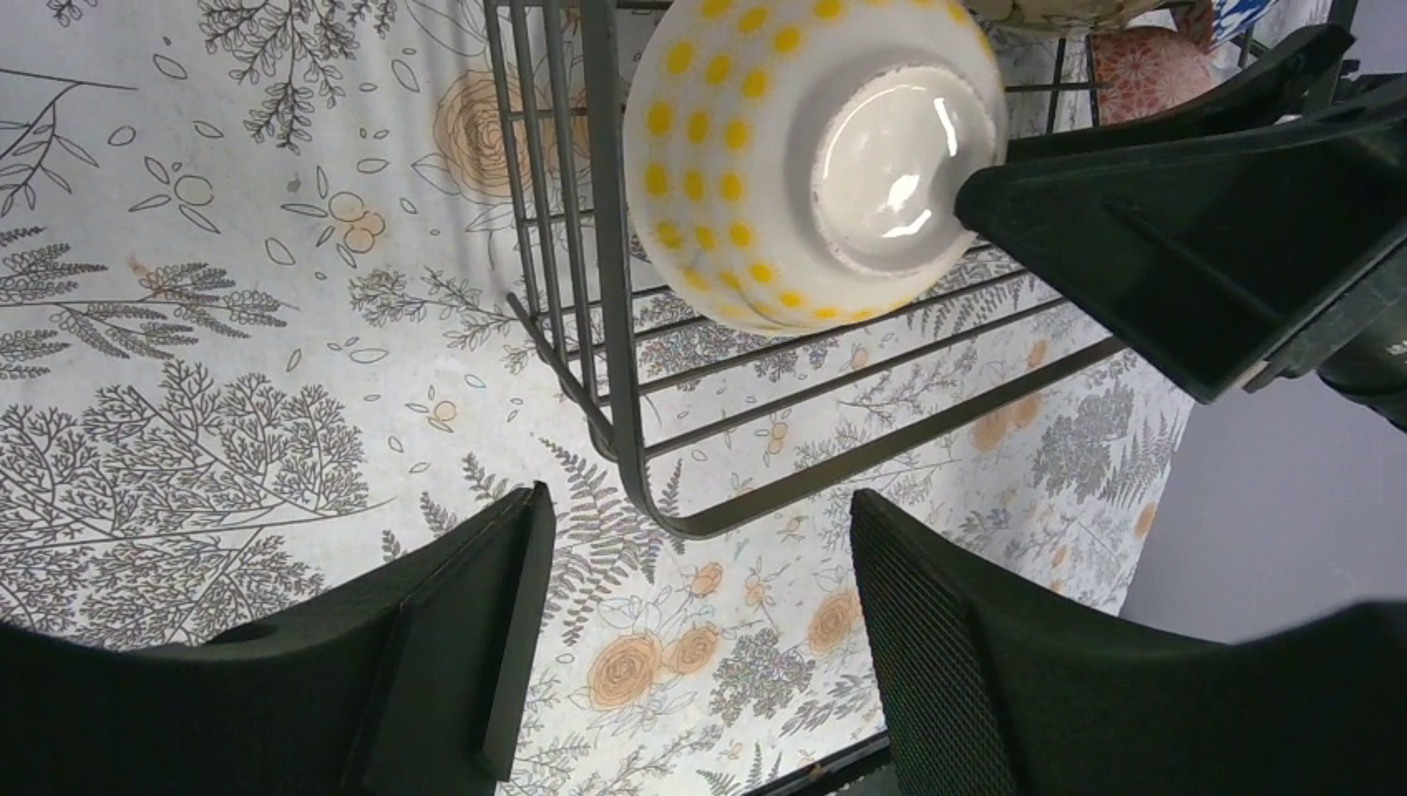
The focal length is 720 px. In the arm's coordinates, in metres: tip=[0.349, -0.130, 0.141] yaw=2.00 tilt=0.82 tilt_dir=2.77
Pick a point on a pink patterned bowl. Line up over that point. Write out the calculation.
Pink patterned bowl: at (1145, 67)
Going straight down, the gripper lands at: (471, 360)
Error right in the image ≈ 0.264 m
Error up in the image ≈ 0.104 m
Image right, in the arm's axes = (cos(yaw), sin(yaw)) = (cos(2.00), sin(2.00)) = (-0.416, 0.909)
Image up, in the arm's axes = (-sin(yaw), cos(yaw)) = (-0.909, -0.416)
Move = error right × image right + error up × image up = 0.264 × (-0.416, 0.909) + 0.104 × (-0.909, -0.416) = (-0.204, 0.197) m
New position = tip + move = (0.349, -0.130) + (-0.204, 0.197) = (0.145, 0.067) m
Distance to move = √((-0.204)² + 0.197²) = 0.284 m
Lined up already (within 0.02 m)? 0.284 ≥ 0.02, so no
